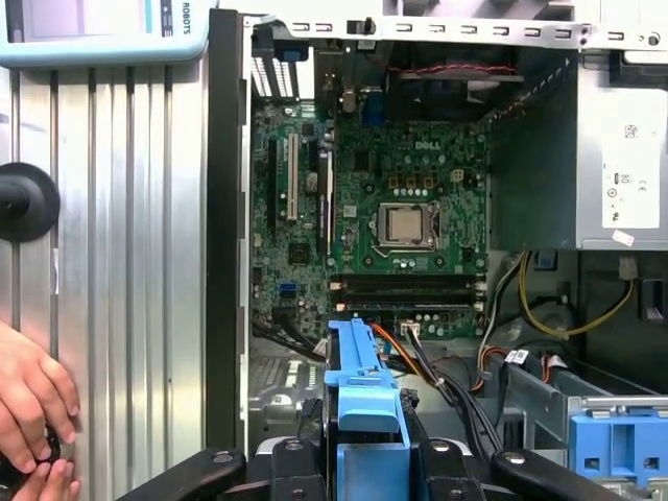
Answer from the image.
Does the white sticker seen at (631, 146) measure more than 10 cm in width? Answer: nope
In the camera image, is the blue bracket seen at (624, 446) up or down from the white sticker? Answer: down
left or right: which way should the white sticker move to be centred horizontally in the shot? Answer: left
